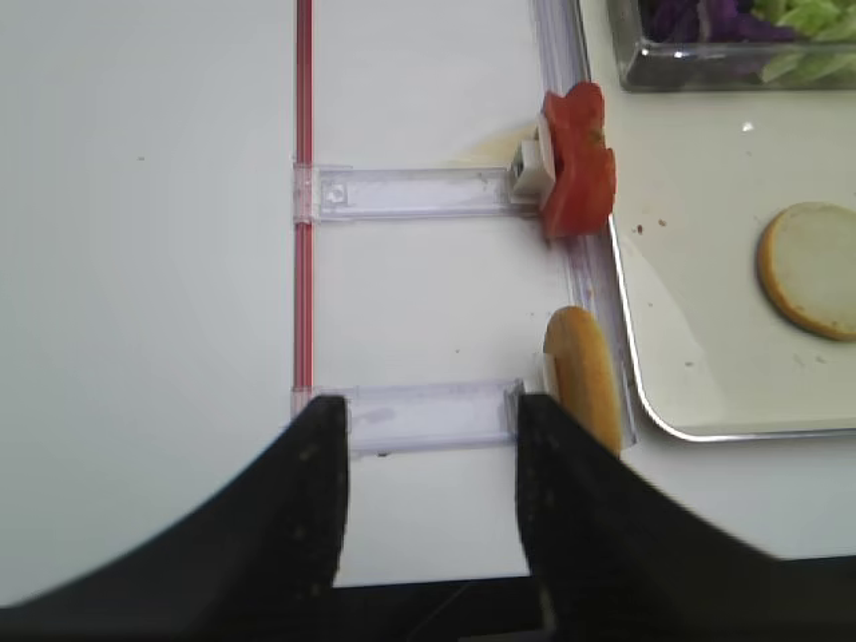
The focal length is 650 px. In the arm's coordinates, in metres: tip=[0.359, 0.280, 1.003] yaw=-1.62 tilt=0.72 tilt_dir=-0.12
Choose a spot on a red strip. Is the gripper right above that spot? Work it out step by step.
Red strip: pixel (308, 353)
Where the gripper would land: (399, 496)
Error right in the image ≈ -0.052 m
Error up in the image ≈ 0.079 m
Image right, in the arm's axes = (cos(yaw), sin(yaw)) = (cos(-1.62), sin(-1.62)) = (-0.049, -0.999)
Image up, in the arm's axes = (-sin(yaw), cos(yaw)) = (0.999, -0.049)
Move = error right × image right + error up × image up = -0.052 × (-0.049, -0.999) + 0.079 × (0.999, -0.049) = (0.081, 0.048) m
Goal = tip + move = (0.359, 0.280) + (0.081, 0.048) = (0.440, 0.328) m
Length of the move = √(0.081² + 0.048²) = 0.094 m
Lined up (within 0.02 m)? 0.094 ≥ 0.02, so no
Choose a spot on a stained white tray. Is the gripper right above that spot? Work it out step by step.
Stained white tray: pixel (712, 163)
Where the gripper would land: (399, 496)
Error right in the image ≈ 0.202 m
Error up in the image ≈ 0.205 m
Image right, in the arm's axes = (cos(yaw), sin(yaw)) = (cos(-1.62), sin(-1.62)) = (-0.049, -0.999)
Image up, in the arm's axes = (-sin(yaw), cos(yaw)) = (0.999, -0.049)
Move = error right × image right + error up × image up = 0.202 × (-0.049, -0.999) + 0.205 × (0.999, -0.049) = (0.195, -0.212) m
Goal = tip + move = (0.359, 0.280) + (0.195, -0.212) = (0.554, 0.068) m
Length of the move = √(0.195² + (-0.212)²) = 0.288 m
Lined up (within 0.02 m)? 0.288 ≥ 0.02, so no
